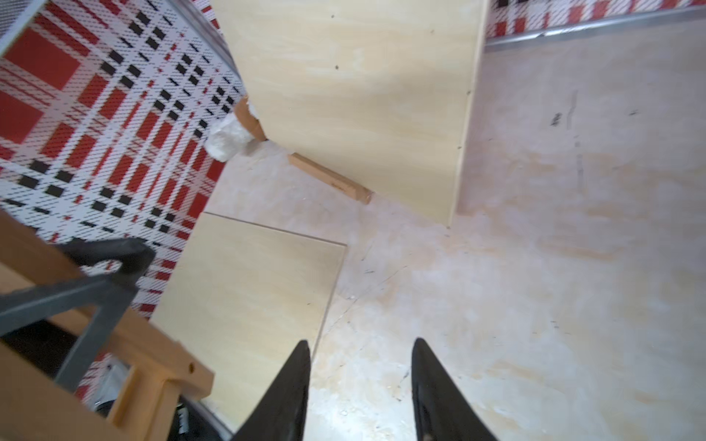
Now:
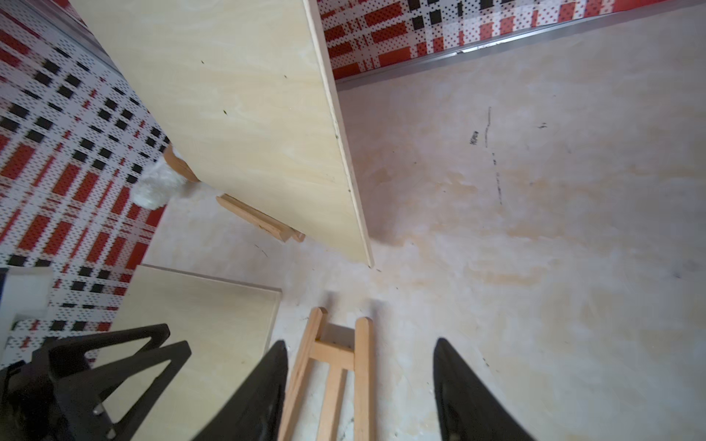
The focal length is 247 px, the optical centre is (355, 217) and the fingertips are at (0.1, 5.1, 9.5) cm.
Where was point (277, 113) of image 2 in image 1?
[404, 68]
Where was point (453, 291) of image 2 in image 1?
[525, 260]
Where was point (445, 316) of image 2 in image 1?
[516, 281]
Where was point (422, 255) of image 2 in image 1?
[494, 225]
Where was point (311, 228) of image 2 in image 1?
[392, 187]
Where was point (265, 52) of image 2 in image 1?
[417, 7]
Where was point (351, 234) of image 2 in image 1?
[441, 193]
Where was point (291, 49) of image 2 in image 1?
[452, 5]
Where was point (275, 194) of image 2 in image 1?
[362, 152]
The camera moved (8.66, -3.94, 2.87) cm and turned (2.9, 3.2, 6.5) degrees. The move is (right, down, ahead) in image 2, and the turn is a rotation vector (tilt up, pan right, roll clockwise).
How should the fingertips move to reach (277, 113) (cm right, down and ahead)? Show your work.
Same point in image 1: (404, 68)
Lens distortion: small
Corrected for the turn = (404, 68) rotated by (-2.9, -3.2, -6.5) degrees = (373, 82)
Parallax in x = 373 - 277 = 96 px
Pixels from centre = 373 - 355 = 18 px
Depth = (focal length * move right - pixels from centre * move ahead) / parallax = (247 * 8.66 - 18 * 2.87) / 96 = (2139.02 - 51.66) / 96 = 2087.36 / 96 = 21.7 cm
Right of the camera ~ -6.9 cm
Down from the camera ~ -8.5 cm
From the fingertips = (right, down, depth) - fingertips = (-6.9, -8.5, 21.7) - (0.1, 5.1, 9.5) = (-7.0, -13.6, 12.2) cm
Between the fingers? no
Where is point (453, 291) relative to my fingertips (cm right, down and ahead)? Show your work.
Same point in image 1: (525, 260)
Lens distortion: small
Corrected for the turn = (525, 260) rotated by (-2.9, -3.2, -6.5) degrees = (511, 253)
Parallax in x = 511 - 453 = 58 px
Pixels from centre = 511 - 355 = 156 px
Depth = (focal length * move right - pixels from centre * move ahead) / parallax = (247 * 8.66 - 156 * 2.87) / 58 = (2139.02 - 447.72) / 58 = 1691.3 / 58 = 29.2 cm
Right of the camera ~ 11.6 cm
Down from the camera ~ 8.2 cm
From the fingertips = (right, down, depth) - fingertips = (11.6, 8.2, 29.2) - (0.1, 5.1, 9.5) = (11.5, 3.1, 19.7) cm
Between the fingers? no
